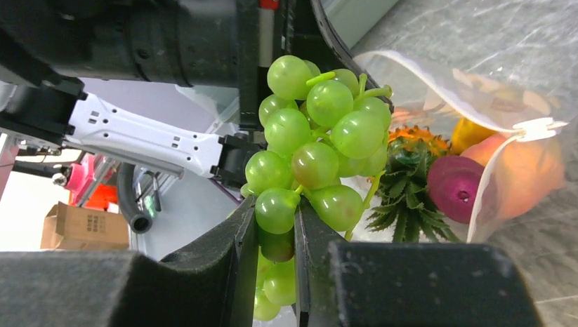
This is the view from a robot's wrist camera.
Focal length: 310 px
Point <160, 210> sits 84.9 centimetres from the camera.
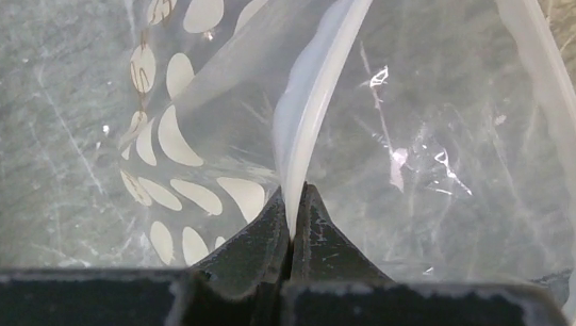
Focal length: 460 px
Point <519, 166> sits 33.7 centimetres from the camera.
